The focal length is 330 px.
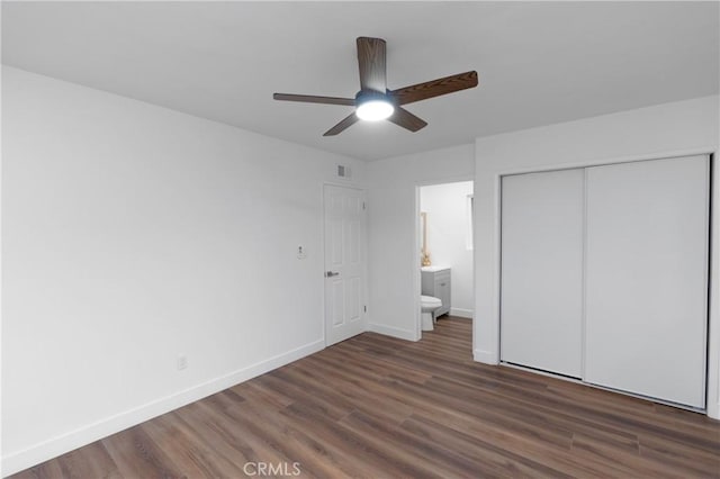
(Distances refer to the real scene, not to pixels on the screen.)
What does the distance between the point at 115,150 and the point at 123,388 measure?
1.75 m

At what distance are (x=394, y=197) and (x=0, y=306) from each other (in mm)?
3758

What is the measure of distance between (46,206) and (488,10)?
2.80 m

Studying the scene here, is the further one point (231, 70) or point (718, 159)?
point (718, 159)

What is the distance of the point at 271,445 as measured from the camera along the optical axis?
223cm

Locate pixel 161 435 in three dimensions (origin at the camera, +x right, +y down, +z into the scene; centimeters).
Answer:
(-142, 140, 235)

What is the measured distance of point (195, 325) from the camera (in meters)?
2.86

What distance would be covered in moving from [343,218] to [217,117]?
198 centimetres

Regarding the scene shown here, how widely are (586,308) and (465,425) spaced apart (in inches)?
64.4

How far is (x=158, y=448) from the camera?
7.26 ft

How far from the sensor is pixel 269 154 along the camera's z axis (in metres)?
3.45

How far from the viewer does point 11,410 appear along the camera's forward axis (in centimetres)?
198

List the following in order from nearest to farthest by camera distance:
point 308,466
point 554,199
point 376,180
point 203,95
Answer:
point 308,466
point 203,95
point 554,199
point 376,180

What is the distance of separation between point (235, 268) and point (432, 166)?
260cm

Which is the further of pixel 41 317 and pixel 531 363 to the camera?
pixel 531 363

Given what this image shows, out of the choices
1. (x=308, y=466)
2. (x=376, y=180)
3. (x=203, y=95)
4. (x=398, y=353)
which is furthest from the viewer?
(x=376, y=180)

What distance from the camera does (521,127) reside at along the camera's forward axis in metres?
3.21

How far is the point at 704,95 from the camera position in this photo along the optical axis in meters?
2.48

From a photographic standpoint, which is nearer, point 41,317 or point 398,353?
point 41,317

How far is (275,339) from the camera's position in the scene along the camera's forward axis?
11.5 ft

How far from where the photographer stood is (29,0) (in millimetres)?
1451

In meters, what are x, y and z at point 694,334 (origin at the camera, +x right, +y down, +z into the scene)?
(2.65, 0.75, 2.61)

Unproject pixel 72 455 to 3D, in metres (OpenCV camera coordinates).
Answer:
(-1.86, 1.40, 2.14)
